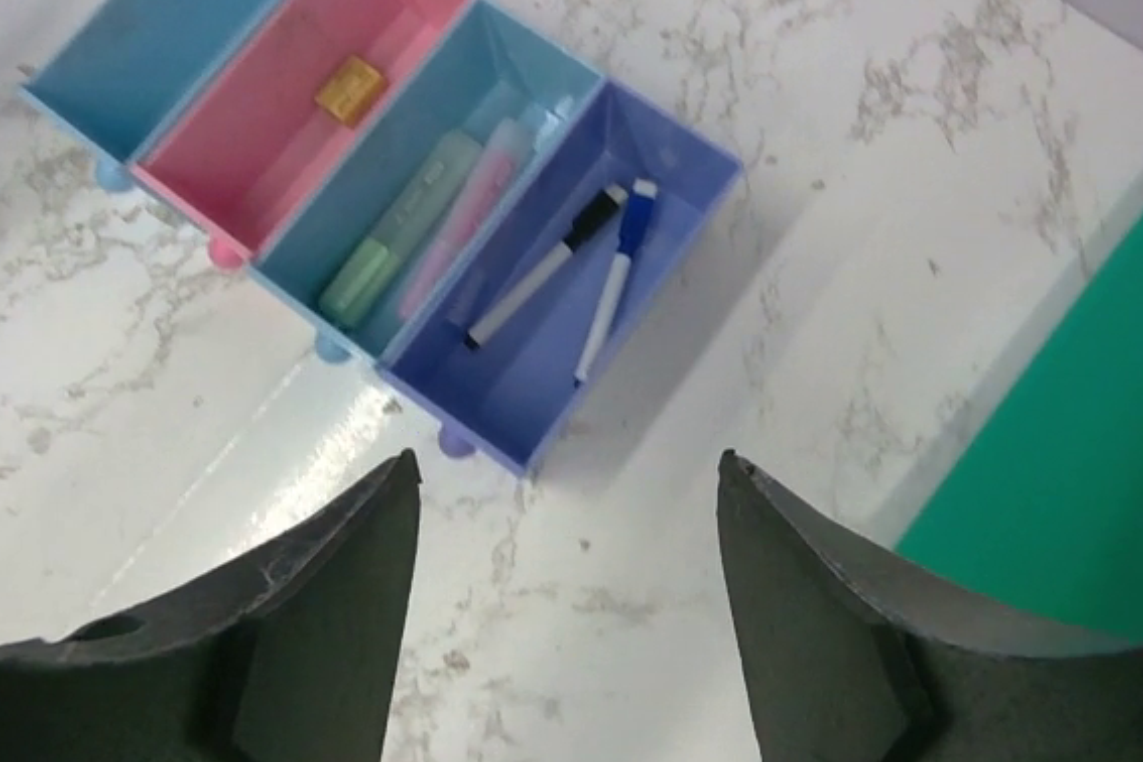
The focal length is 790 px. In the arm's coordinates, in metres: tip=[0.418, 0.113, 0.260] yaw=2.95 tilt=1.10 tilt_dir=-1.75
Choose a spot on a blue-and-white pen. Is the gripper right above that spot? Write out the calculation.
Blue-and-white pen: at (636, 220)
Where the gripper would land: (584, 525)
Error right in the image: about 0.027 m
Error up in the image: about 0.149 m
Image right, in the arm's axes = (cos(yaw), sin(yaw)) = (cos(2.95), sin(2.95)) = (-0.982, 0.190)
Image up, in the arm's axes = (-sin(yaw), cos(yaw)) = (-0.190, -0.982)
Move = error right * image right + error up * image up = 0.027 * (-0.982, 0.190) + 0.149 * (-0.190, -0.982) = (-0.055, -0.141) m
Target = tip + move = (0.418, 0.113) + (-0.055, -0.141) = (0.363, -0.028) m
Length of the move = sqrt((-0.055)^2 + (-0.141)^2) = 0.151 m
Lined up (within 0.02 m)? 0.151 >= 0.02, so no
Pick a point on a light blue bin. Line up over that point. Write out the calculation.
Light blue bin: at (125, 75)
Where the gripper would land: (584, 525)
Error right in the image: about -0.233 m
Error up in the image: about 0.226 m
Image right, in the arm's axes = (cos(yaw), sin(yaw)) = (cos(2.95), sin(2.95)) = (-0.982, 0.190)
Image up, in the arm's axes = (-sin(yaw), cos(yaw)) = (-0.190, -0.982)
Move = error right * image right + error up * image up = -0.233 * (-0.982, 0.190) + 0.226 * (-0.190, -0.982) = (0.186, -0.266) m
Target = tip + move = (0.418, 0.113) + (0.186, -0.266) = (0.604, -0.153) m
Length of the move = sqrt(0.186^2 + (-0.266)^2) = 0.325 m
Lined up before moving (within 0.02 m)? 0.325 >= 0.02, so no
